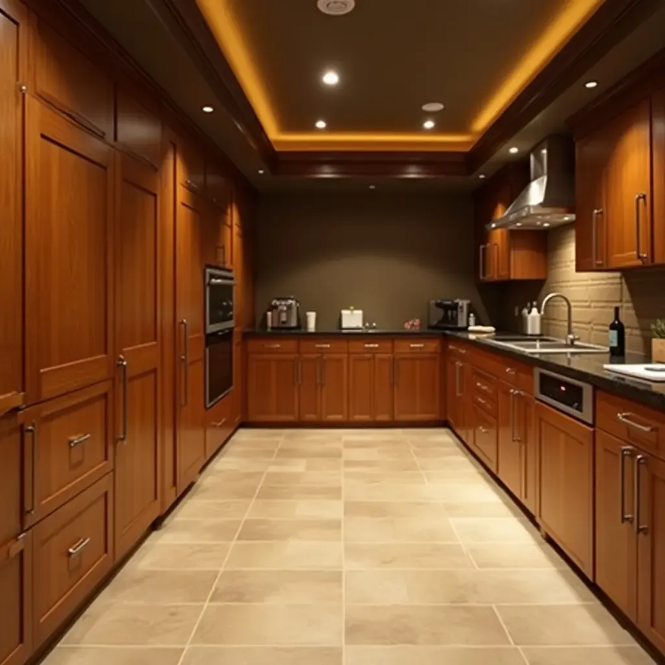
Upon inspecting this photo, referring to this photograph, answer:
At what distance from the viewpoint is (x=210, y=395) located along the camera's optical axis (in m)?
3.94

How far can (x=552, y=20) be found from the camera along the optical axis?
111 inches

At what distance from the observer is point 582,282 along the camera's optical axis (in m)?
3.89

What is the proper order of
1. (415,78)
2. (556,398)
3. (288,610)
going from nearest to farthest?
1. (288,610)
2. (556,398)
3. (415,78)

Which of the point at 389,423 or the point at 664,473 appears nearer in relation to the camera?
the point at 664,473

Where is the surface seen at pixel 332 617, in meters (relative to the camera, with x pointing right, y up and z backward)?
(0.00, -1.08, -2.10)

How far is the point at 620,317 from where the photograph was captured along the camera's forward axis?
339 cm

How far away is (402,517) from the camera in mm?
3121

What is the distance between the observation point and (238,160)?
4.47 meters

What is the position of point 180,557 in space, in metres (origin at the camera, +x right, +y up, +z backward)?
(-0.72, -1.06, -2.62)

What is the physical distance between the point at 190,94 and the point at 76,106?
1.08 metres

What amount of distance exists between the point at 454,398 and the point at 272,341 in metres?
1.77

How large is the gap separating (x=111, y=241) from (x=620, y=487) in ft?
7.09

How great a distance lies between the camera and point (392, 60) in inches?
128

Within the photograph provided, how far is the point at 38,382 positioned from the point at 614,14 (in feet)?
8.76

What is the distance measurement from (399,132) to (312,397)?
8.26 feet

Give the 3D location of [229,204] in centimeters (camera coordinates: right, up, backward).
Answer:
(-85, 107, -462)

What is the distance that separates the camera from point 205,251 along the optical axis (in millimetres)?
3826

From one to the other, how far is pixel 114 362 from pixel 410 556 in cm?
161

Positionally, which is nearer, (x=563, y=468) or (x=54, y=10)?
(x=54, y=10)

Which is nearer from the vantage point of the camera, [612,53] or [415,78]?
[612,53]

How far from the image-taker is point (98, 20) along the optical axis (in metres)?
2.16

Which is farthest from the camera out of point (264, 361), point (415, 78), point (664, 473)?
point (264, 361)
